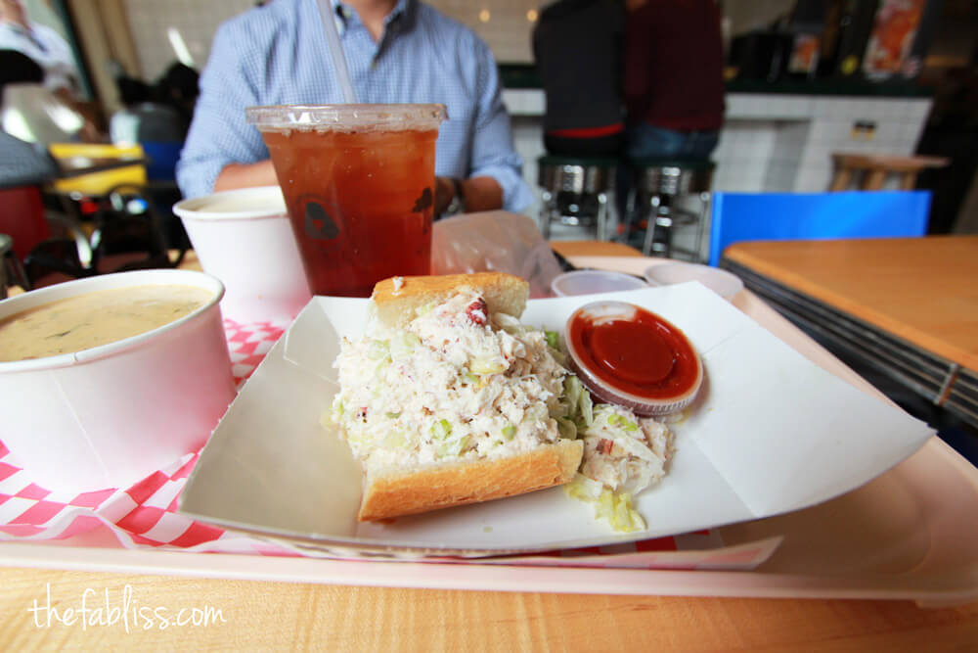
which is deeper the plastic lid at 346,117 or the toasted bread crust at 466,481 The plastic lid, I'd say.
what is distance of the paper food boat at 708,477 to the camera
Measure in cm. 20.5 centimetres from the camera.
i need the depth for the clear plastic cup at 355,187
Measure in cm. Around 25.4 centimetres.
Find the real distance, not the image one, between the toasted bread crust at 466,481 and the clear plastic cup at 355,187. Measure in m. Roughly 0.152 metres in a straight line.
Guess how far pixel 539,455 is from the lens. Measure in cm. Estimated at 18.2 centimetres.
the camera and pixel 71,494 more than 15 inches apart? No
